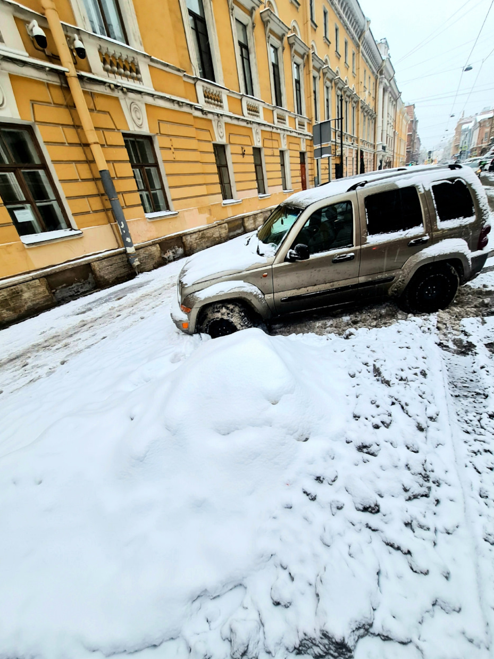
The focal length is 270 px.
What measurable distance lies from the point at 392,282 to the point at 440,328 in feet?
2.55

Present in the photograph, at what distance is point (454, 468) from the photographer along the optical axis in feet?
6.00

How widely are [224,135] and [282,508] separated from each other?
11.6 meters

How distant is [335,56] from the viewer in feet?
64.5

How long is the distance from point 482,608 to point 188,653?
4.38 feet

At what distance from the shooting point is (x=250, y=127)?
11.3m

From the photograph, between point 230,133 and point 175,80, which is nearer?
point 175,80

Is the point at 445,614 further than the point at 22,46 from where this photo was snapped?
No

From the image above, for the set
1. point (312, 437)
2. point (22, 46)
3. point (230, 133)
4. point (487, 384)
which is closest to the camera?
point (312, 437)

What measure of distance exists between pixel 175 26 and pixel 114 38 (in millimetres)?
2277

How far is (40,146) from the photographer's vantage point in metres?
5.53

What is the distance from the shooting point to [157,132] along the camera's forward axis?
7.45 metres

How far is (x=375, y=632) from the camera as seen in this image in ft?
4.01

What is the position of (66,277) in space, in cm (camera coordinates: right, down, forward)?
(-390, -112, 595)

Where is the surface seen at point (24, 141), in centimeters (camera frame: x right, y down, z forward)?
(-441, -372, 542)

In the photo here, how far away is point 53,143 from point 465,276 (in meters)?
7.79

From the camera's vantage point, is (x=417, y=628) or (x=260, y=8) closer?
(x=417, y=628)

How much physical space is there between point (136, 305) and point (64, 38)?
5.42 meters

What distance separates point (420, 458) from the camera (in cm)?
191

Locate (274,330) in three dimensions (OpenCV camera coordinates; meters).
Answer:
(0.38, 0.01, 3.82)

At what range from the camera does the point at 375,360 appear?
2857 millimetres

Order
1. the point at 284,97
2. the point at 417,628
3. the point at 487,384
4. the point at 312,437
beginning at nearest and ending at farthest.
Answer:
1. the point at 417,628
2. the point at 312,437
3. the point at 487,384
4. the point at 284,97

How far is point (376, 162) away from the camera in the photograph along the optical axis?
3501 centimetres
